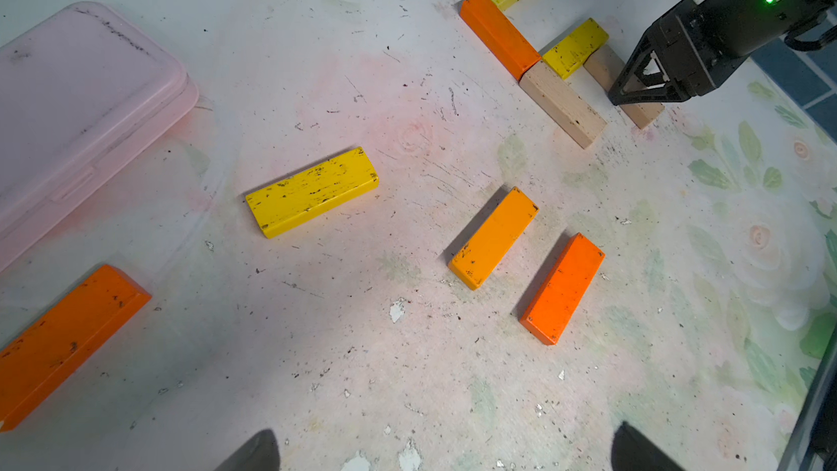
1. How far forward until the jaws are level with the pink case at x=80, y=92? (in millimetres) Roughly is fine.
167 mm
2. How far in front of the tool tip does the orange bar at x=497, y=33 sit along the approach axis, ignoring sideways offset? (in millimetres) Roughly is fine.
304 mm
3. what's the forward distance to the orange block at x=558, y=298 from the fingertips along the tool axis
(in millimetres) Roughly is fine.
153 mm
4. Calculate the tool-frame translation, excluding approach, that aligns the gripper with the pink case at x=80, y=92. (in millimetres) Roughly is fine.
Left 228 mm; up 69 mm
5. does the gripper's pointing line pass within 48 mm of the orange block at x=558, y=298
No
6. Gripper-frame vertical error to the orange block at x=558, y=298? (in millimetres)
Down 70 mm
